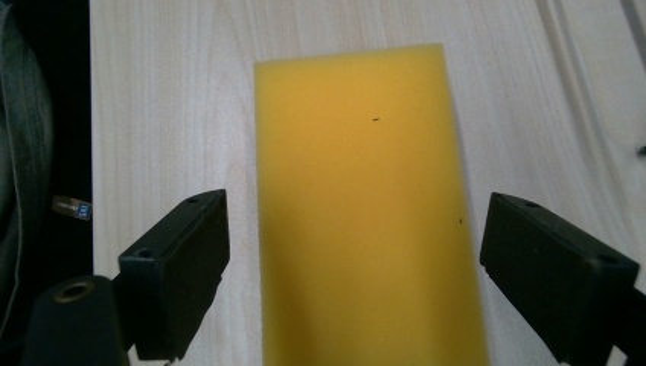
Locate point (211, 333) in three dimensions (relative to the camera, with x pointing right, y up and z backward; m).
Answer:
(-0.047, -0.064, -0.140)

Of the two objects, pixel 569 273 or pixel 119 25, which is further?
pixel 119 25

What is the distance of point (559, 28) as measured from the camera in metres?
0.150

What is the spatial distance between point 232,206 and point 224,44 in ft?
0.265

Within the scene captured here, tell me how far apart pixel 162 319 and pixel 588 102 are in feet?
0.583

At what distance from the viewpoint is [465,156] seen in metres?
0.144

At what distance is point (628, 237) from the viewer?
13.2 centimetres

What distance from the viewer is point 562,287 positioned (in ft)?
0.218

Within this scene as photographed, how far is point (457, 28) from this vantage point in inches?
6.08

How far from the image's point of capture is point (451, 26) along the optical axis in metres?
0.155

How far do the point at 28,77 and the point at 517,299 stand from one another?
1.158 feet

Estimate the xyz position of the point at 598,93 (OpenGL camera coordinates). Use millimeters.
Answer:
(120, 39, -143)

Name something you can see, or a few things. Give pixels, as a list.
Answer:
- yellow sponge [366, 199]

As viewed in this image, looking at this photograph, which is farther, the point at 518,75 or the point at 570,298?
the point at 518,75

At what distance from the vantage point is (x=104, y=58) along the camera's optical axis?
0.552 ft

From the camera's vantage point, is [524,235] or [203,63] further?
[203,63]

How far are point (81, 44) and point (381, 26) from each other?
0.262m

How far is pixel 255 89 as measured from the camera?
0.516 feet
